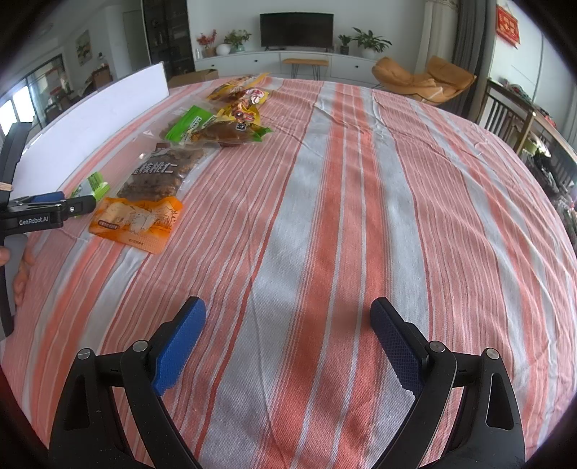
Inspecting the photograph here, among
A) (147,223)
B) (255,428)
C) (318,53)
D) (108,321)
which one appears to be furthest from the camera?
(318,53)

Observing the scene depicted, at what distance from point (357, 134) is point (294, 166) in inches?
4.14

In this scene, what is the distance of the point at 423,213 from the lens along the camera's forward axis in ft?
0.508

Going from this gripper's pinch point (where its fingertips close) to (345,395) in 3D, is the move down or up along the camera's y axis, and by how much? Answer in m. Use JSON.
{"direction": "down", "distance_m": 0.038}

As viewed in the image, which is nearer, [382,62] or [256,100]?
[256,100]

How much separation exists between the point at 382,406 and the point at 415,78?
6.779 ft

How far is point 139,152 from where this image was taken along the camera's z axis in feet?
0.768

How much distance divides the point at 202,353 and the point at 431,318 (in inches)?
5.09

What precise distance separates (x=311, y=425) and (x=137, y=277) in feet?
0.448

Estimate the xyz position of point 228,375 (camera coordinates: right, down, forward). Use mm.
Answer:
(-28, 67, 92)

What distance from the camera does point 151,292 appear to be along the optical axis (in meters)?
0.119

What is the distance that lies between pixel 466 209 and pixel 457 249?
6.3 cm

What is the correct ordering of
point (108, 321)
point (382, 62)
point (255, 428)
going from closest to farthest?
point (255, 428)
point (108, 321)
point (382, 62)

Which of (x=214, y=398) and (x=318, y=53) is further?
(x=318, y=53)

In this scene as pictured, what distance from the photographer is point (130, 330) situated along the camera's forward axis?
10.2 cm

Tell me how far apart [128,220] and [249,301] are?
0.409 ft

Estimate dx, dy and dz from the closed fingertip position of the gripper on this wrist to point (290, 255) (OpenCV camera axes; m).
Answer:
(0.002, -0.027, 0.005)

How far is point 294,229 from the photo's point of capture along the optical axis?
5.77 inches

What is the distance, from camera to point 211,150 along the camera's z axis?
0.215m

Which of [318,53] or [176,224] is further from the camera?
[318,53]

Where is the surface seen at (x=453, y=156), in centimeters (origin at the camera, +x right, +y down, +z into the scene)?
(22.3, -10.9, 21.8)

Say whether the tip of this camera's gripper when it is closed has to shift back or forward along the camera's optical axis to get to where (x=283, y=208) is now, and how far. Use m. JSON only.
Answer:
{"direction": "forward", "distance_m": 0.030}

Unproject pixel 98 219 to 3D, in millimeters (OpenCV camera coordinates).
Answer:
(-175, -18, 153)

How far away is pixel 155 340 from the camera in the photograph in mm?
69

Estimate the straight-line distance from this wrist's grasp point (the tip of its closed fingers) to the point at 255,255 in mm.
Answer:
33

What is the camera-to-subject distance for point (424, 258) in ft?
0.427

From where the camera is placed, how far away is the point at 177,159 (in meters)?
0.179
